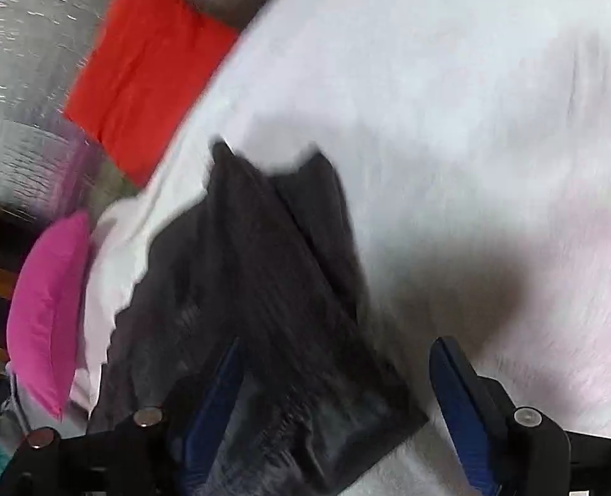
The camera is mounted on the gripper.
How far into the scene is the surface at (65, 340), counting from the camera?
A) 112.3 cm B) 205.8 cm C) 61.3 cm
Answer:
C
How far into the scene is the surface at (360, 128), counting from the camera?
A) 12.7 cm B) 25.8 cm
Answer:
B
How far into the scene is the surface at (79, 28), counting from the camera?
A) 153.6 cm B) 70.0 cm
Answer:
B
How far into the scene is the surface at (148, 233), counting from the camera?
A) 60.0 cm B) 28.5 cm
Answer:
A
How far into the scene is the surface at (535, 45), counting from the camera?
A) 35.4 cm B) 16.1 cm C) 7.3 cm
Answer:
B
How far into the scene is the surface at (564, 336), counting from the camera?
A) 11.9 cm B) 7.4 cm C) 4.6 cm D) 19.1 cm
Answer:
A
